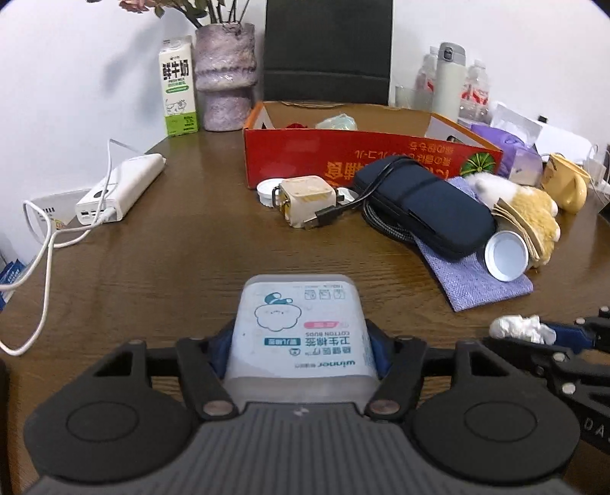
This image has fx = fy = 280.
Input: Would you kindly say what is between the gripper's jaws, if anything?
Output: A white plastic container with a printed lid.
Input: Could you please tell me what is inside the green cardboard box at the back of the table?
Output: The open cardboard box is red, not green.
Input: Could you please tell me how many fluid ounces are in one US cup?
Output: 8 US fluid ounces.
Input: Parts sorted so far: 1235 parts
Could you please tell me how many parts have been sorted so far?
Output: 1235 parts.
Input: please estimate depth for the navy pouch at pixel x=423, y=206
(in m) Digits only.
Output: 0.22
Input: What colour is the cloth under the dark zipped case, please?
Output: Purple.
